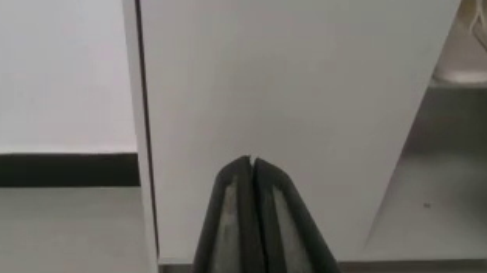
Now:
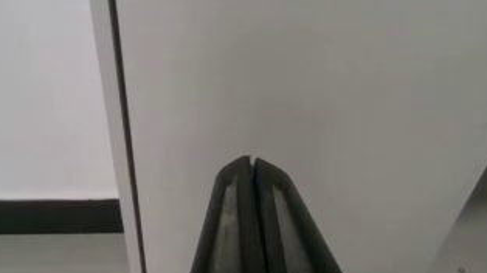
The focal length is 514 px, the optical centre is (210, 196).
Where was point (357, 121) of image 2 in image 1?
[324, 43]
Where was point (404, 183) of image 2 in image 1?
[364, 100]
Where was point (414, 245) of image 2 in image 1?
[376, 159]
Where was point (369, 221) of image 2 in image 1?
[338, 134]
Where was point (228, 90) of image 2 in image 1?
[226, 15]
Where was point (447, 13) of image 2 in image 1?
out of view
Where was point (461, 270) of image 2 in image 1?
[426, 203]
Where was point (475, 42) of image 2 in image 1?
out of view
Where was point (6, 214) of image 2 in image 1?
[28, 167]
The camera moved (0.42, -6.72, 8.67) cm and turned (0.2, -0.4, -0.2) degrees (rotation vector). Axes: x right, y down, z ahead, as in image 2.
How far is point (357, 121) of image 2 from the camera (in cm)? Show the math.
In image 1: (324, 43)
Lens distortion: small
Corrected for the turn = (324, 43) rotated by (-0.2, 0.4, 0.2) degrees = (328, 45)
Parallax in y = 45 - 121 = -76 px
Pixels from centre = 45 - 196 = -151 px
Depth = (focal length * move down - pixels from centre * move ahead) / parallax = (514 * (-6.72) - (-151) * 8.67) / (-76) = (-3454.08 - (-1309.17)) / (-76) = -2144.91 / (-76) = 28.2 cm
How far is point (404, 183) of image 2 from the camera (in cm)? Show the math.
In image 1: (364, 100)
Lens distortion: small
Corrected for the turn = (364, 100) rotated by (-0.2, 0.4, 0.2) degrees = (368, 102)
Parallax in y = 102 - 183 = -81 px
Pixels from centre = 102 - 196 = -94 px
Depth = (focal length * move down - pixels from centre * move ahead) / parallax = (514 * (-6.72) - (-94) * 8.67) / (-81) = (-3454.08 - (-814.98)) / (-81) = -2639.1 / (-81) = 32.6 cm
